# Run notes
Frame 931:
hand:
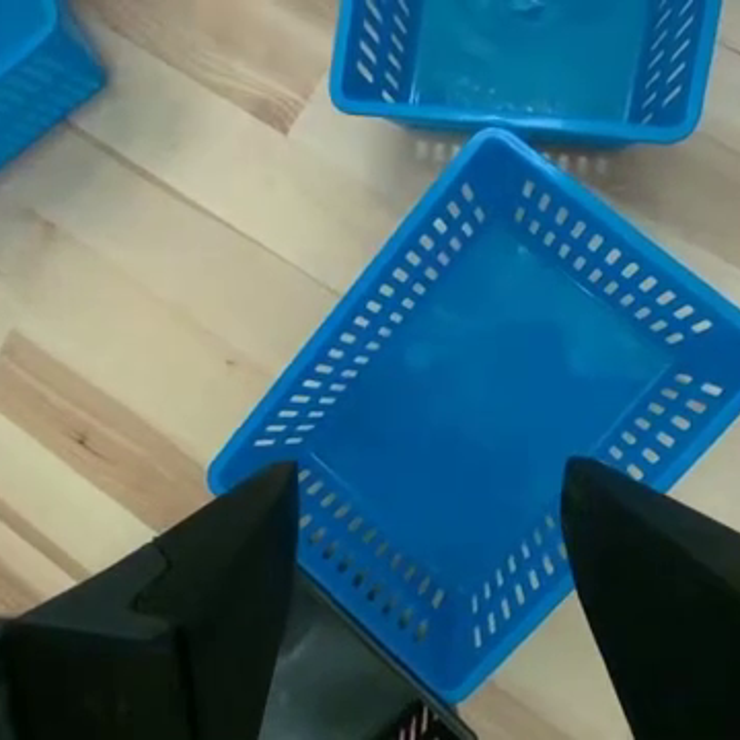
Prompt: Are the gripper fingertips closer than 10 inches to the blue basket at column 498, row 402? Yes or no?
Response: yes

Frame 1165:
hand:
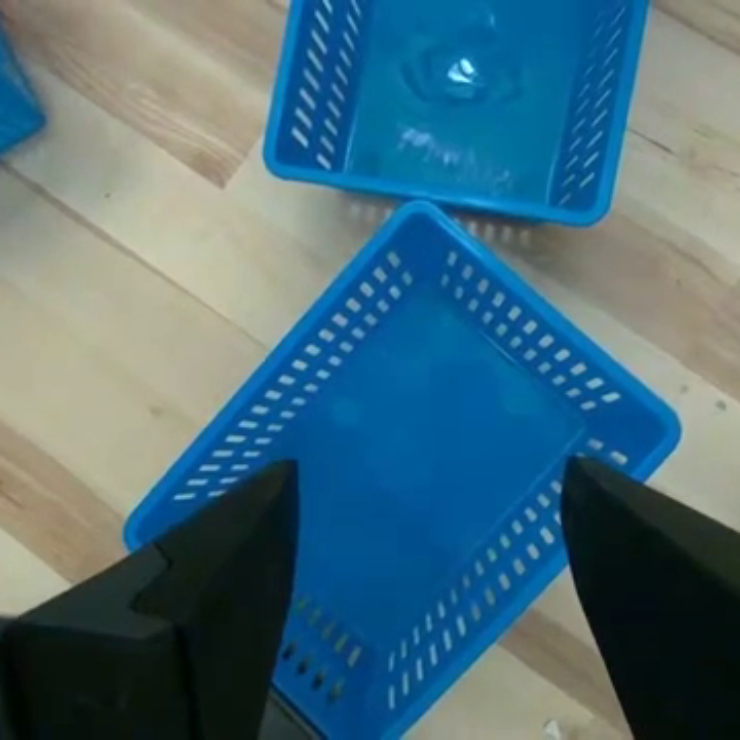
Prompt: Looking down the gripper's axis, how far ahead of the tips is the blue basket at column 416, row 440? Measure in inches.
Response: 5.8

